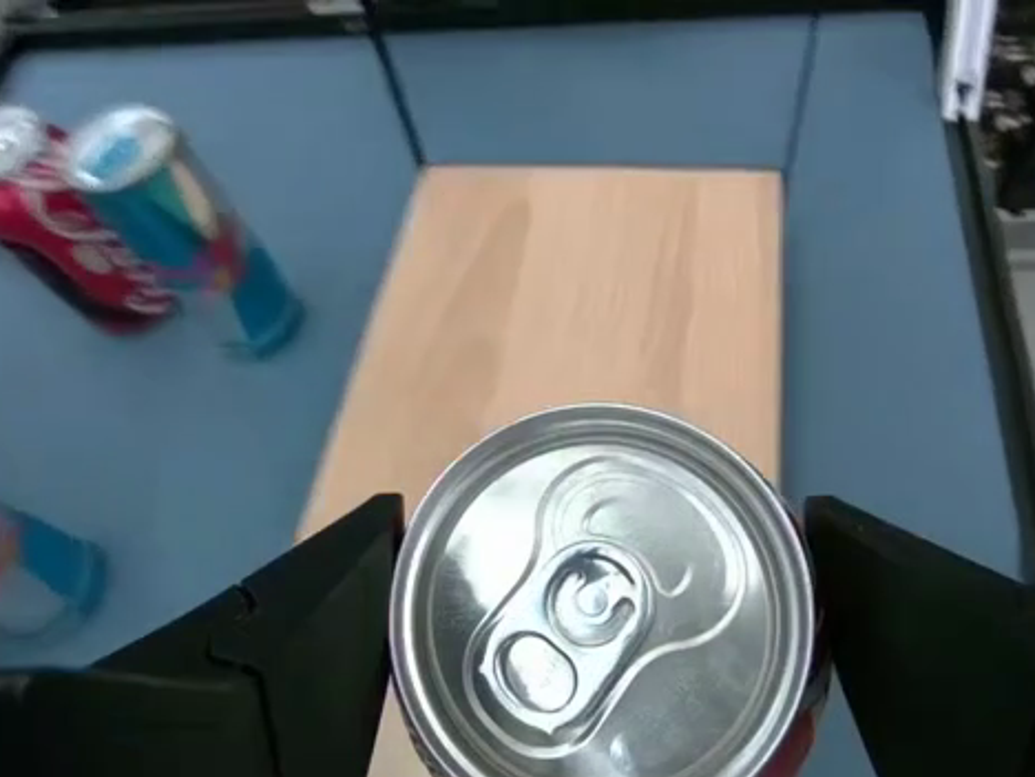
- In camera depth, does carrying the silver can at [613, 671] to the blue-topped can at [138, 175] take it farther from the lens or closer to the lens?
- Farther.
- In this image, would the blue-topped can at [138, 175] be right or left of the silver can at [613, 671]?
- Left.
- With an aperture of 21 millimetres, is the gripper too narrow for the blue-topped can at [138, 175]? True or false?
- True.
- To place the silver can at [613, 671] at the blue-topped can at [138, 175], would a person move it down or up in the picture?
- Up.
